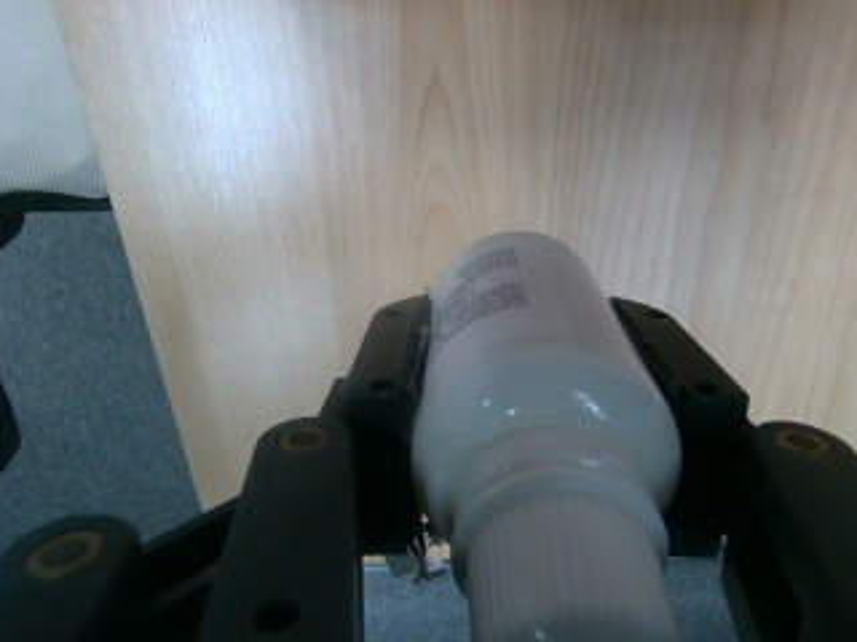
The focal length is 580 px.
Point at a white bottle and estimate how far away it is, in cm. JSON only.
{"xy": [544, 432], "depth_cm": 6.8}
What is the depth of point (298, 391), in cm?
26.1
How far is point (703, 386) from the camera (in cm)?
8.0
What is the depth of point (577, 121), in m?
0.22
